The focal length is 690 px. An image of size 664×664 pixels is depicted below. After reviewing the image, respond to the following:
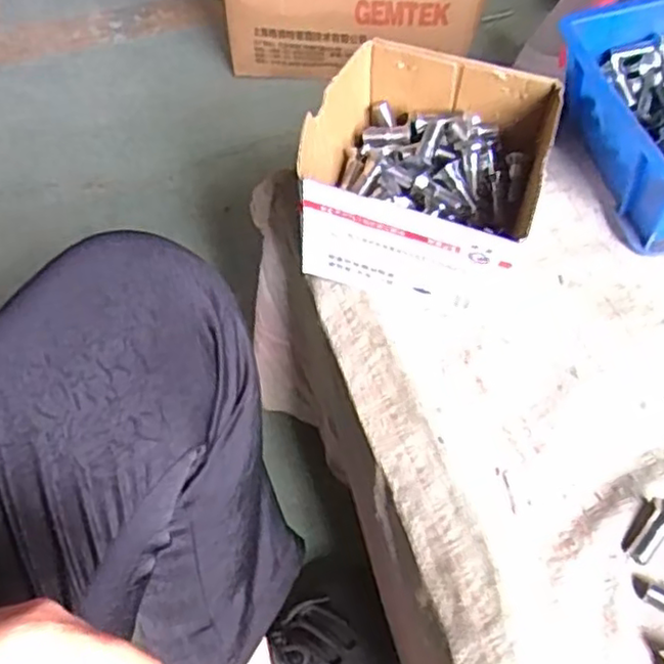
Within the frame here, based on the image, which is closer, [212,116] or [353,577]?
[353,577]

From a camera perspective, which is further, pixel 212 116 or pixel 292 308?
pixel 212 116

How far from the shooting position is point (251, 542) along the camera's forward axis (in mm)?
426

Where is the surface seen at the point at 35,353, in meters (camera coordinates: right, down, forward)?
(-0.144, 0.010, 0.338)

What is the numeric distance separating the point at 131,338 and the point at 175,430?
0.051 meters

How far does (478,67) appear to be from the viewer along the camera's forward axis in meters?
0.454

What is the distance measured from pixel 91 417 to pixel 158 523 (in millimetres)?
68

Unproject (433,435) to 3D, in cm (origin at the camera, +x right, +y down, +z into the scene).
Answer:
(5.7, 5.9, 39.4)

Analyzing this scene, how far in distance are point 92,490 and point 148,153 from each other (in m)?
0.751

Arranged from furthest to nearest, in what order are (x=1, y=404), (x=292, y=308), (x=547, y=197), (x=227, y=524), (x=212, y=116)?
1. (x=212, y=116)
2. (x=292, y=308)
3. (x=547, y=197)
4. (x=227, y=524)
5. (x=1, y=404)

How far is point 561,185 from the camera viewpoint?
1.664 feet

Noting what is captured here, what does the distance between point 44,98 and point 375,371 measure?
2.795 ft

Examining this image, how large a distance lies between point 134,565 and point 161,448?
2.62 inches

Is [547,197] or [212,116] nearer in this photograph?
[547,197]

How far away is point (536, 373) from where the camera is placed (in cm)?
42.1

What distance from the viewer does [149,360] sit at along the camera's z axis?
0.343 meters

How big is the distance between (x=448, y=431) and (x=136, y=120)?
2.686 feet

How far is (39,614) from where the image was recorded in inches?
8.77

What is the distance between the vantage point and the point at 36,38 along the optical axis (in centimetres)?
113.5

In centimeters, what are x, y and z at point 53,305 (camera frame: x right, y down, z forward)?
(-14.0, -1.3, 34.9)

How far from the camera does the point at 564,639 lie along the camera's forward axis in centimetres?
33.5

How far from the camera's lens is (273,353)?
63.8cm

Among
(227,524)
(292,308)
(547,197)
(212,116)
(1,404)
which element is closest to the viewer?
(1,404)
